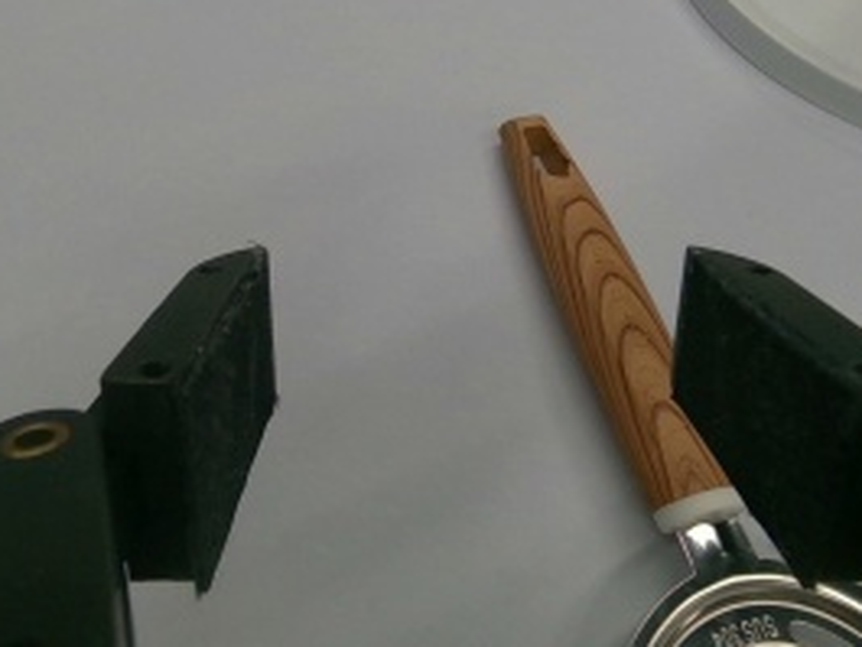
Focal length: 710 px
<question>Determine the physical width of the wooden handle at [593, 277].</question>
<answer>2.0 cm.</answer>
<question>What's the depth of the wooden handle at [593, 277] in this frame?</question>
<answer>17.3 cm.</answer>
